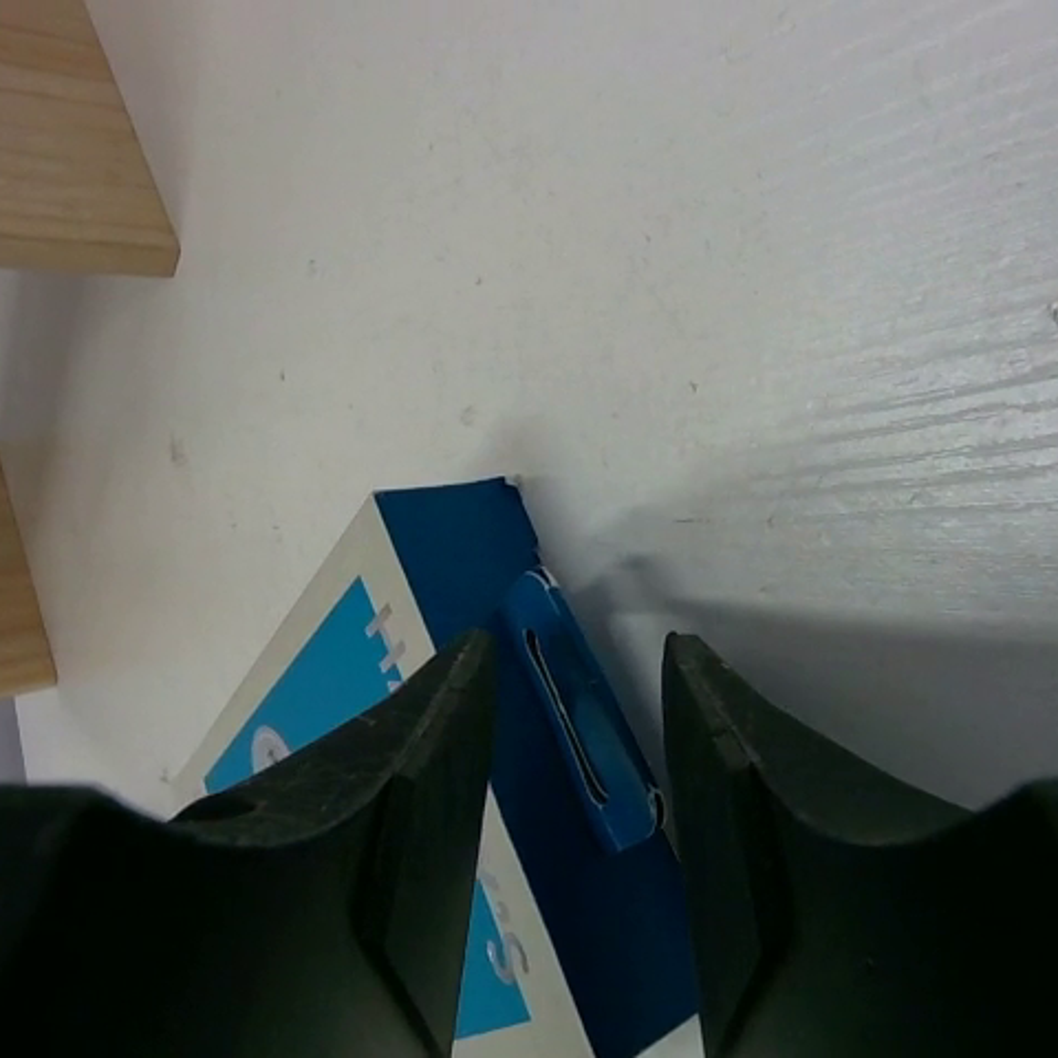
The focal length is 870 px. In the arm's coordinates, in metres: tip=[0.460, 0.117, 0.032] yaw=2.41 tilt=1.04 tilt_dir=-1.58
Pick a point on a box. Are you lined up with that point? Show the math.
Box: at (576, 968)
Spot straight below the gripper: (585, 629)
Offset right in the image: about 0.012 m
Offset up in the image: about -0.054 m
Image right, in the arm's axes = (cos(yaw), sin(yaw)) = (cos(2.41), sin(2.41)) = (-0.744, 0.668)
Image up, in the arm's axes = (-sin(yaw), cos(yaw)) = (-0.668, -0.744)
Move = offset right * image right + offset up * image up = 0.012 * (-0.744, 0.668) + (-0.054) * (-0.668, -0.744) = (0.027, 0.048) m
Goal = tip + move = (0.460, 0.117) + (0.027, 0.048) = (0.487, 0.165) m
Length of the move = sqrt(0.027^2 + 0.048^2) = 0.055 m
Lined up (within 0.02 m)? 0.055 >= 0.02, so no
